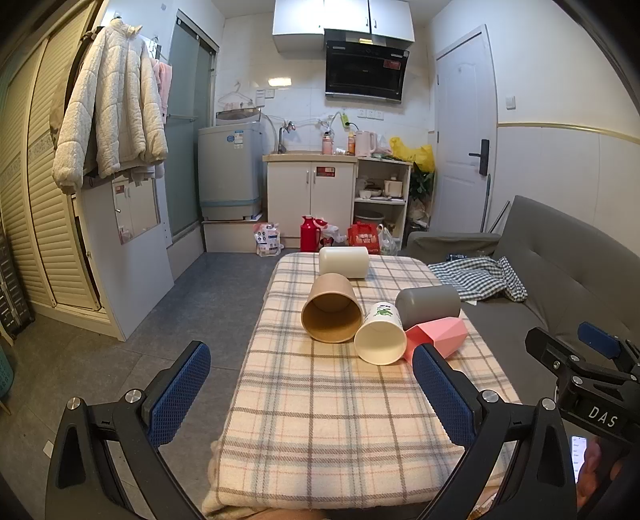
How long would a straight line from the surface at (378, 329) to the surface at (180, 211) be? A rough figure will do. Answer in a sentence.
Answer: The straight-line distance between the surface at (378, 329) and the surface at (180, 211) is 1756 mm.
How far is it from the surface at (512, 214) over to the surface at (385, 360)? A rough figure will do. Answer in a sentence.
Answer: The estimated distance from the surface at (385, 360) to the surface at (512, 214) is 1196 mm.
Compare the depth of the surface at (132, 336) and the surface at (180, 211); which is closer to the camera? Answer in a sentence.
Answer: For the surface at (132, 336) versus the surface at (180, 211), closer to the camera is the surface at (132, 336).
